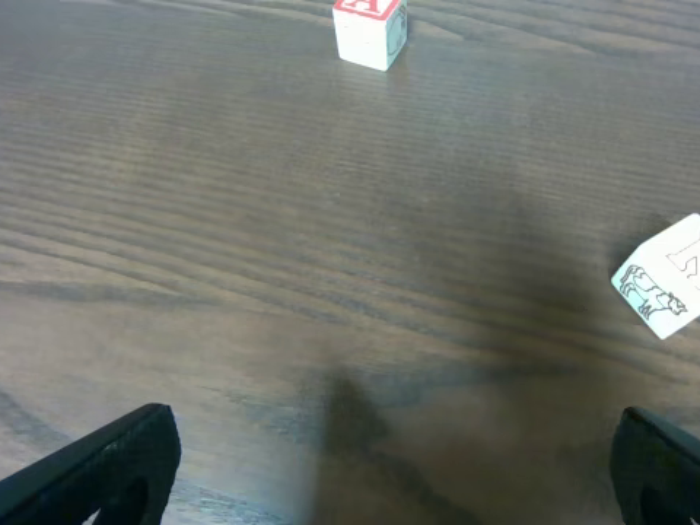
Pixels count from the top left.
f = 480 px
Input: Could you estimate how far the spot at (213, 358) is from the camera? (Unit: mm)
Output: 192 millimetres
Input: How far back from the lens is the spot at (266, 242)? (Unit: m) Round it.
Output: 0.21 metres
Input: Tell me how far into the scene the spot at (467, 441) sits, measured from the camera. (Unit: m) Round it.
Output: 0.17 metres
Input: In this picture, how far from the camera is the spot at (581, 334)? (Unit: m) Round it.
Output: 0.18 metres
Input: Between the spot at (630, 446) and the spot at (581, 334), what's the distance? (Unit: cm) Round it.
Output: 10 centimetres
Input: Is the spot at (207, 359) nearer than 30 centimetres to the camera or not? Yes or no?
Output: yes
